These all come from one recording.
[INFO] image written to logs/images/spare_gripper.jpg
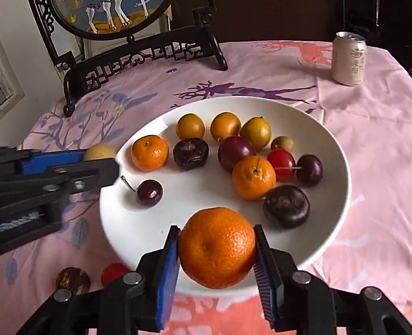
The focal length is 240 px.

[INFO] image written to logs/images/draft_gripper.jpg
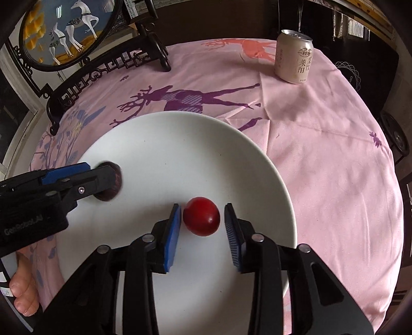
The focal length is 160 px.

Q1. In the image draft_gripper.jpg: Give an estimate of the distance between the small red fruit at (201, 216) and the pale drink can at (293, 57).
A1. About 0.256 metres

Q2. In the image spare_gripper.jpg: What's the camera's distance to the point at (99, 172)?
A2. About 0.137 metres

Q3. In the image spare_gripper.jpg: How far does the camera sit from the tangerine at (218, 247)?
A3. About 0.097 metres

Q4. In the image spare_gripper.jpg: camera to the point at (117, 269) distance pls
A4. About 0.187 metres

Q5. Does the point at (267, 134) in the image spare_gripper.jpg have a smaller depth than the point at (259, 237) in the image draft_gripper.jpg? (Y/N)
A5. N

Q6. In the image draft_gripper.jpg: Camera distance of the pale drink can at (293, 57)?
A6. About 0.169 metres

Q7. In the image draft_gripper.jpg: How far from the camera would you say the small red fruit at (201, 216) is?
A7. About 0.107 metres

